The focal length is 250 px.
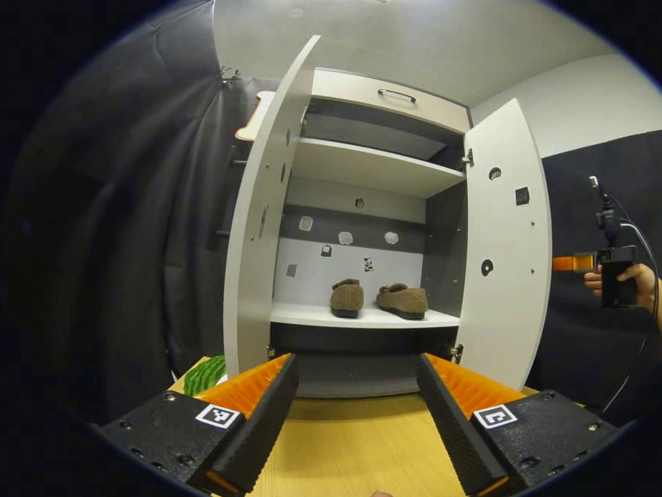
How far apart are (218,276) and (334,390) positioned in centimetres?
57.1

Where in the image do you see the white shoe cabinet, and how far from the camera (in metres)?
(375, 172), 0.665 metres

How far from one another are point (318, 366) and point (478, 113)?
8.419 ft

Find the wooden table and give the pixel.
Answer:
(345, 452)

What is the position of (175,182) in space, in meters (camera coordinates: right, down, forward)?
(-0.565, -0.264, 0.704)

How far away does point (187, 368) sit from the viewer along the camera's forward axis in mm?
670

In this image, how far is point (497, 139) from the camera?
41.4cm

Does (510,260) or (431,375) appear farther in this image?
(510,260)

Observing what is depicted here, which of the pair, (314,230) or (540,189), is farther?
(314,230)

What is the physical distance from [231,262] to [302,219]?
534mm

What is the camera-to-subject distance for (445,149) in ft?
2.23

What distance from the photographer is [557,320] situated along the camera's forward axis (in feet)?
2.37

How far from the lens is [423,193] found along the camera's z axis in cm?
77.9

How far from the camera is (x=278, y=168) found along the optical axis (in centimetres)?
34.9

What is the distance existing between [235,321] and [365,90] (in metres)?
0.69

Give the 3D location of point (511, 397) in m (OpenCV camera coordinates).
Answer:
(0.079, 0.078, 0.065)

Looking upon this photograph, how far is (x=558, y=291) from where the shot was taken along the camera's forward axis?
742 mm

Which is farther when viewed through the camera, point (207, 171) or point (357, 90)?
point (207, 171)

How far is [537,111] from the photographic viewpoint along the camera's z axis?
3.638ft
